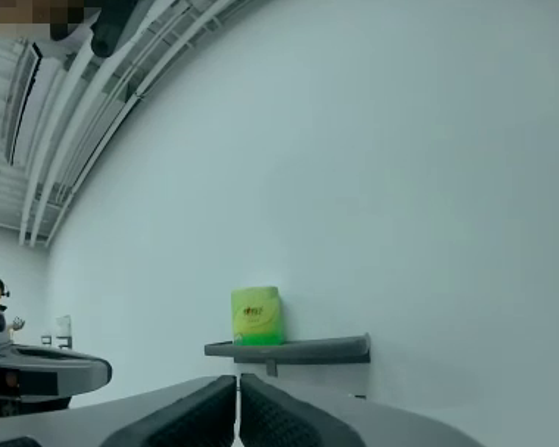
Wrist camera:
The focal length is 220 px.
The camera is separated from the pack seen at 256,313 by 34.6 centimeters.
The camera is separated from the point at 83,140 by 134.3 centimeters.
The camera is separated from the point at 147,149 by 97.2 centimeters.
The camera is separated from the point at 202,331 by 48.9 centimeters.
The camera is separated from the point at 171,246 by 65.0 centimeters.
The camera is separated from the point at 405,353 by 29.5 centimeters.
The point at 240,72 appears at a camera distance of 75.1 centimeters.
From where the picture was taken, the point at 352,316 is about 35.3 centimeters away.
